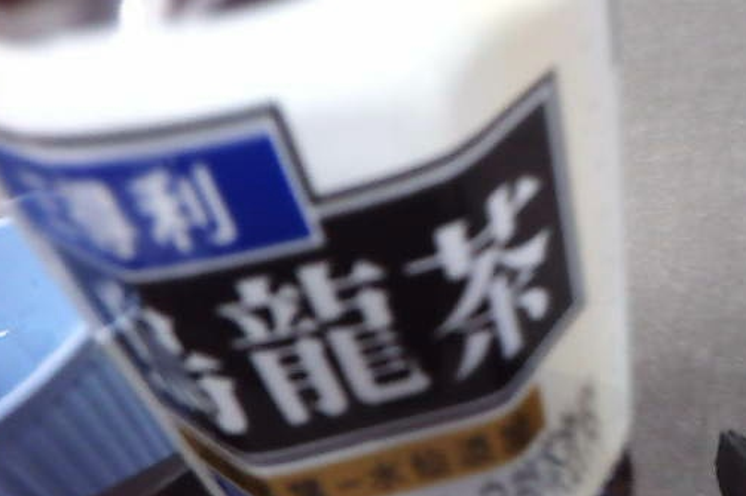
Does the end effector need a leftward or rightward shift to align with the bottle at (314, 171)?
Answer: It's left for the bottle at (314, 171).
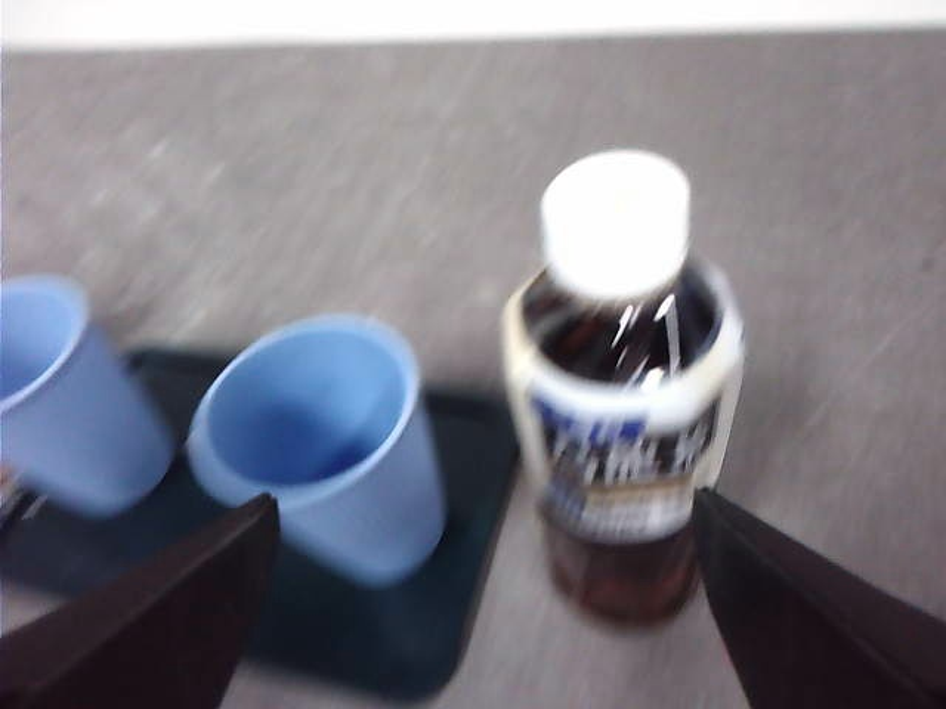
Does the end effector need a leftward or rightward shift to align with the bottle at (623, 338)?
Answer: It's right for the bottle at (623, 338).
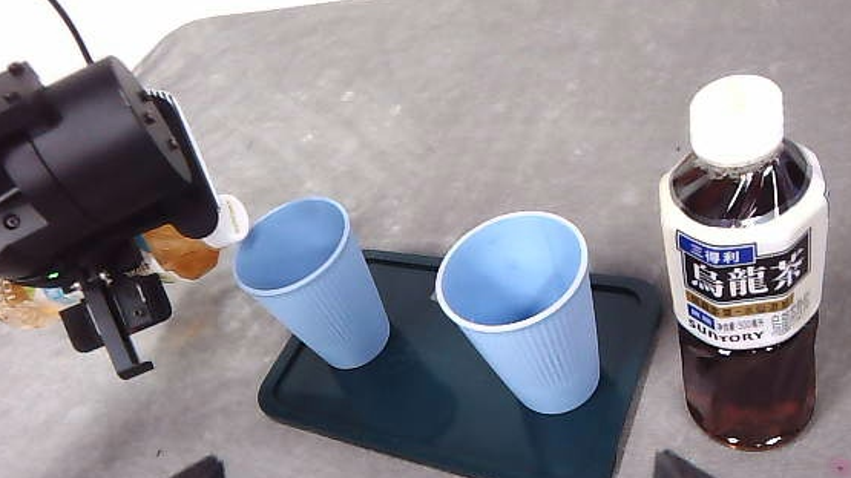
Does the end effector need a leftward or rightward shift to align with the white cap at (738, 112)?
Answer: It's right for the white cap at (738, 112).
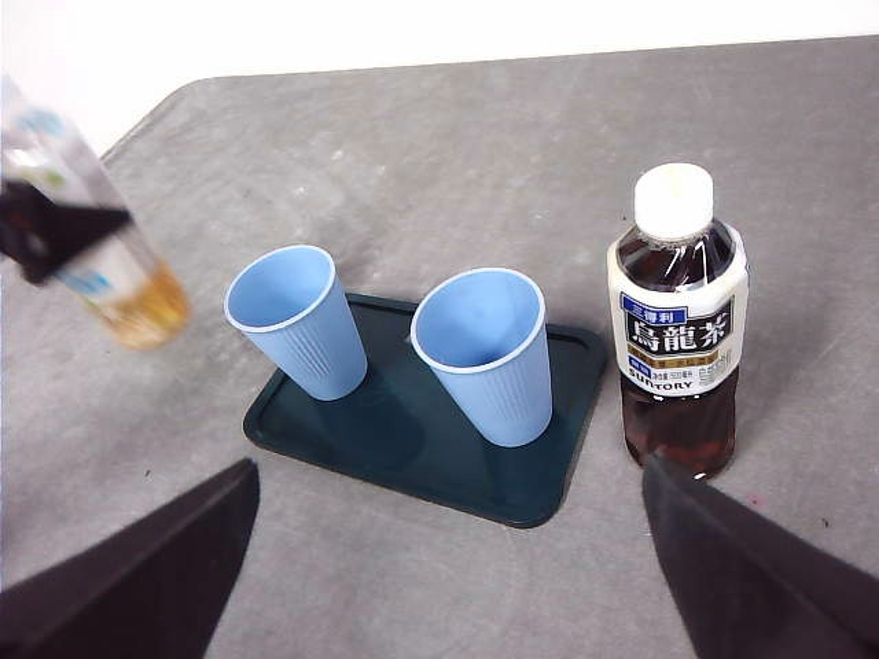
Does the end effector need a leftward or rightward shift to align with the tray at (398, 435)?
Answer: It's left for the tray at (398, 435).
